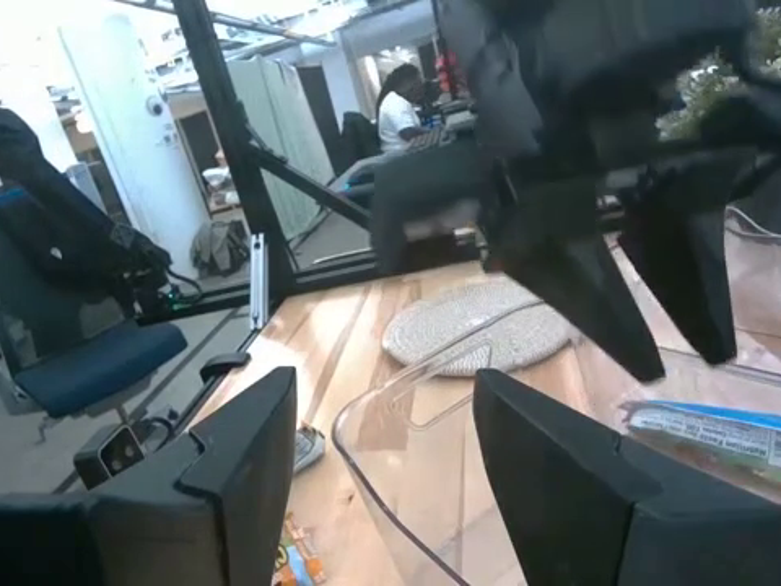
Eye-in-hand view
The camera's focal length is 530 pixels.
jaw alignment to the blue-and-white bar at (755, 432): 21.4 cm to the right / 11.1 cm down
measured fingertip distance to the tray at (375, 472): 29.8 cm
gripper advance to level with the blue-and-white bar at (755, 432): 14.2 cm
